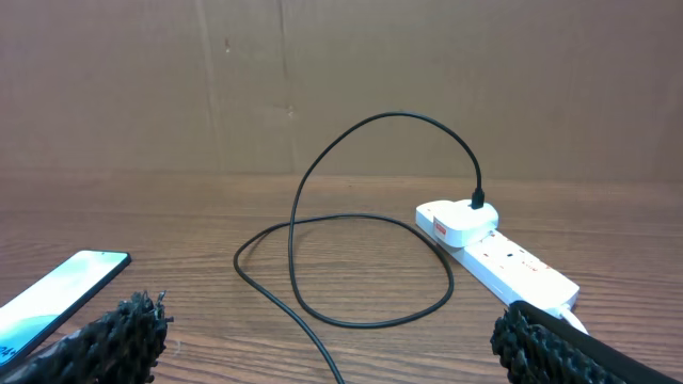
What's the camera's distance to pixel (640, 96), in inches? about 20.5 in
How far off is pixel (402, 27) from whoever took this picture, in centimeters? about 52.8 cm
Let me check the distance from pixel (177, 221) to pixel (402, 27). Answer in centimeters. about 44.8 cm
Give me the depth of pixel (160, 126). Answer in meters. about 0.653 m
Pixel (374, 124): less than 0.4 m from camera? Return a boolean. false
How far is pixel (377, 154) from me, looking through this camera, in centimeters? about 61.8 cm
